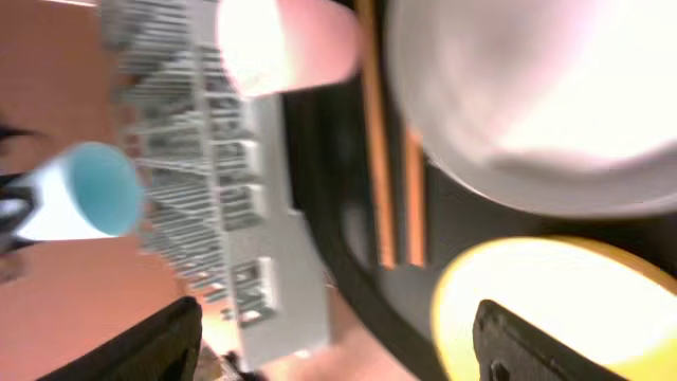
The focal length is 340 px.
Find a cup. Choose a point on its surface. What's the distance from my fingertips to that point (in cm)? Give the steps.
Where the fingertips would meet: pixel (334, 315), depth ≈ 9.5 cm
Cup: pixel (288, 40), depth ≈ 21.4 cm
Ahead = object depth - fingertip depth = 21.4 - 9.5 = 11.9 cm
Right of the fingertips ≈ -2.9 cm
Down from the fingertips ≈ -12.8 cm
Distance = √(ahead² + right² + down²) = √(11.9² + (-2.9)² + (-12.8)²) = 17.7 cm
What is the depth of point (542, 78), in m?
0.17
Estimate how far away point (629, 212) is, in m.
0.14
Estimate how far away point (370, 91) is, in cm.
26.1
